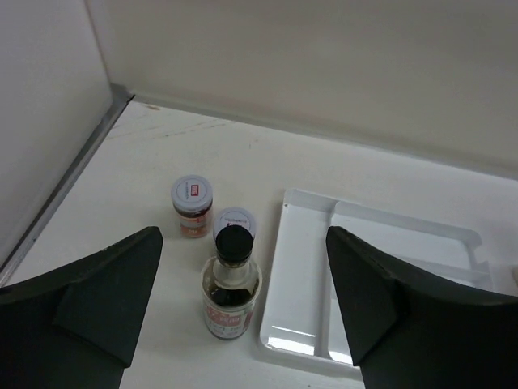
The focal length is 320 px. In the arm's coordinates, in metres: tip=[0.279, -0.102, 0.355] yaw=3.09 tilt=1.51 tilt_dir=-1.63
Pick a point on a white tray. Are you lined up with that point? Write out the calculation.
White tray: pixel (303, 332)
Spot straight below the gripper: (222, 360)
Error right in the image ~ 0.115 m
Error up in the image ~ 0.038 m
Image right, in the arm's axes = (cos(yaw), sin(yaw)) = (cos(3.09), sin(3.09)) = (-0.999, 0.052)
Image up, in the arm's axes = (-sin(yaw), cos(yaw)) = (-0.052, -0.999)
Move = error right * image right + error up * image up = 0.115 * (-0.999, 0.052) + 0.038 * (-0.052, -0.999) = (-0.117, -0.032) m
Target = tip + move = (0.279, -0.102) + (-0.117, -0.032) = (0.162, -0.134) m
Distance to move = sqrt((-0.117)**2 + (-0.032)**2) = 0.121 m
Lined up (within 0.02 m)? 0.121 >= 0.02, so no
